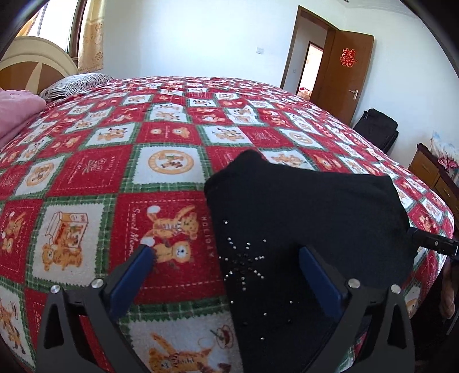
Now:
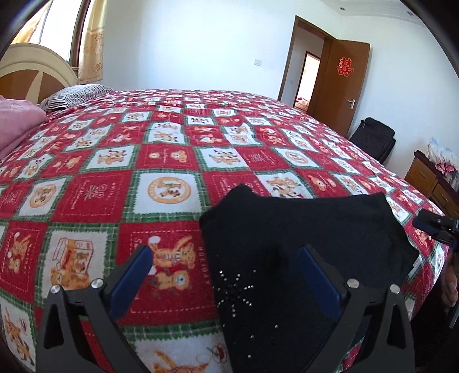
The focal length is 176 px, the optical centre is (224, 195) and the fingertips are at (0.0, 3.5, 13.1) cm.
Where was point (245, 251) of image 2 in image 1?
[254, 219]
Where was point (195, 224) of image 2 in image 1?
[198, 194]
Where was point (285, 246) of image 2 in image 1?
[292, 218]
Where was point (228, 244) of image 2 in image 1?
[234, 212]
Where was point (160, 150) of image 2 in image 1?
[161, 127]
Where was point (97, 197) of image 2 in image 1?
[96, 170]
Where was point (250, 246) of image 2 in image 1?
[258, 214]
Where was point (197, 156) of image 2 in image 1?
[200, 133]
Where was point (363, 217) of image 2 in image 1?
[368, 196]
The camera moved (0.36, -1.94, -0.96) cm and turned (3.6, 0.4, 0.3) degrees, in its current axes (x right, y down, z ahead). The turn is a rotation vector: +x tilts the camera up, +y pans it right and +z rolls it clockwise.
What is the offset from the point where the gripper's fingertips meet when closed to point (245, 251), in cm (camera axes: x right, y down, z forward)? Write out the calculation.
In image 1: (254, 219)
Lens distortion: too large to triangulate
Depth by eye ~ 13.3 cm
Right of the camera ~ 1.7 cm
Down from the camera ~ 4.4 cm
Offset = (right, down, depth) - fingertips = (1.7, 4.4, 13.3) - (0.0, 3.5, 13.1) = (1.7, 0.9, 0.2) cm
Between the fingers? yes
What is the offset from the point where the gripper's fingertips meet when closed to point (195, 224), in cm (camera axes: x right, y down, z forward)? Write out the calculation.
In image 1: (198, 194)
Lens distortion: small
Corrected for the turn = (198, 194) rotated by (-3.6, -0.4, -0.3) degrees = (197, 205)
Disparity in y = 205 - 224 = -19 px
Pixels from centre = 205 - 195 = 10 px
Depth = (focal length * move down - pixels from centre * move ahead) / disparity = (176 * (-1.94) - 10 * (-0.96)) / (-19) = (-341.44 - (-9.6)) / (-19) = -331.84 / (-19) = 17.5 cm
Right of the camera = (x - centre x) * depth / focal length = (195 - 224) * 17.5 / 176 = -2.9 cm
Down from the camera = (y - centre y) * depth / focal length = (224 - 195) * 17.5 / 176 = 2.9 cm
Offset = (right, down, depth) - fingertips = (-2.9, 2.9, 17.5) - (0.0, 3.5, 13.1) = (-2.9, -0.6, 4.4) cm
Between the fingers? no
